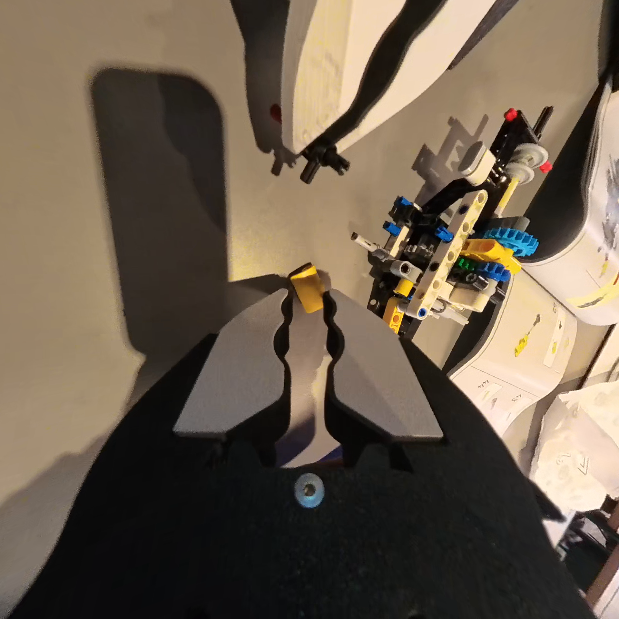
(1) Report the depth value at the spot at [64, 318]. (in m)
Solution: 0.114 metres
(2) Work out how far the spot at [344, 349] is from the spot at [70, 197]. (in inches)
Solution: 4.9 inches
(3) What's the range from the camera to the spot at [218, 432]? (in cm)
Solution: 6.3 centimetres
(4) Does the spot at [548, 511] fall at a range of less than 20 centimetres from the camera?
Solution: no
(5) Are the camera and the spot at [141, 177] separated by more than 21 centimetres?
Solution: no
